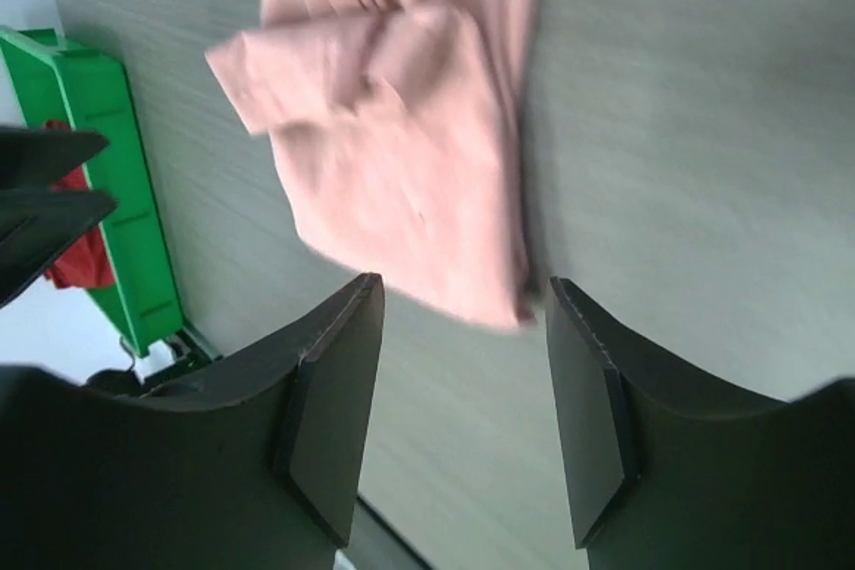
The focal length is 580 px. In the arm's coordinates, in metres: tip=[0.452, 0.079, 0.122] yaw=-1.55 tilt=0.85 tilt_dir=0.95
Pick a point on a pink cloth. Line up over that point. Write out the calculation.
Pink cloth: at (379, 71)
Going straight down, the gripper lands at: (652, 182)
Offset right in the image ≈ -0.106 m
Offset up in the image ≈ 0.035 m
Image right, in the arm's axes = (cos(yaw), sin(yaw)) = (cos(-1.55), sin(-1.55)) = (0.021, -1.000)
Image up, in the arm's axes = (-sin(yaw), cos(yaw)) = (1.000, 0.021)
Move = offset right × image right + offset up × image up = -0.106 × (0.021, -1.000) + 0.035 × (1.000, 0.021) = (0.033, 0.107) m
Target = tip + move = (0.452, 0.079) + (0.033, 0.107) = (0.485, 0.186) m
Length of the move = √(0.033² + 0.107²) = 0.112 m
Lined up before the move (within 0.02 m)? 0.112 ≥ 0.02, so no
